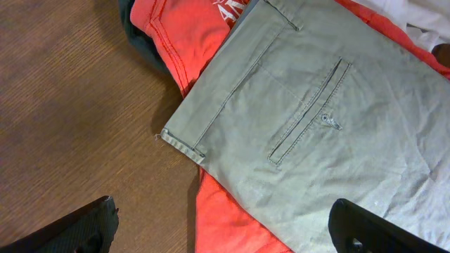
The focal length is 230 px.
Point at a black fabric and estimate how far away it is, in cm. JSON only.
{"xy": [141, 41], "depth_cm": 21.3}
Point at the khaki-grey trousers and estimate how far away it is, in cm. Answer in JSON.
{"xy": [310, 120], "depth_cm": 23.8}
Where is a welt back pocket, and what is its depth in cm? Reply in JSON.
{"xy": [291, 132], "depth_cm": 23.6}
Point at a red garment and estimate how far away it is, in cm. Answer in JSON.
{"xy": [186, 28], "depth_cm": 21.3}
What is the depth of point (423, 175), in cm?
24.7
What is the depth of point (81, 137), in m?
0.242
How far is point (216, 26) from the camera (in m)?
0.227
